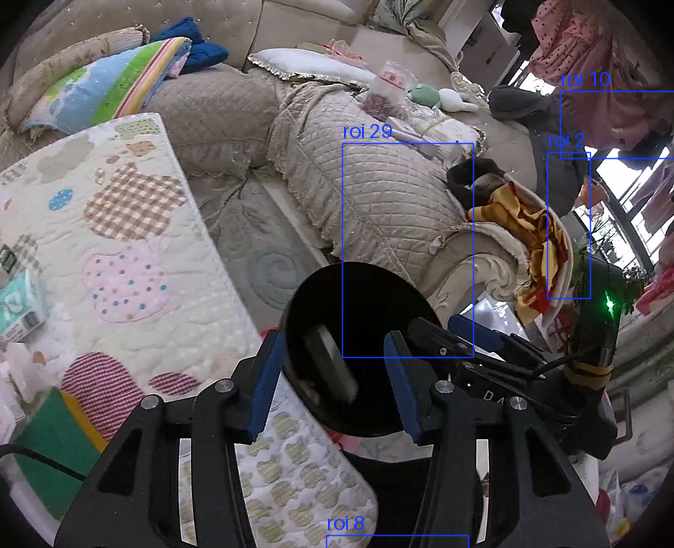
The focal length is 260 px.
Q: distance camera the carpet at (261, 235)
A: 0.898 m
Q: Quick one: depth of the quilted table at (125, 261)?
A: 0.181 m
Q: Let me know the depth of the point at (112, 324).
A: 0.149 m
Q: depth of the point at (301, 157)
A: 0.914 m
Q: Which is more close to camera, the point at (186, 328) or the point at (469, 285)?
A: the point at (186, 328)
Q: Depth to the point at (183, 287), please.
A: 0.196 m
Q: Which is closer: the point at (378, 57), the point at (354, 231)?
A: the point at (354, 231)
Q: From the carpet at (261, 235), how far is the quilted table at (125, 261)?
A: 0.731 m
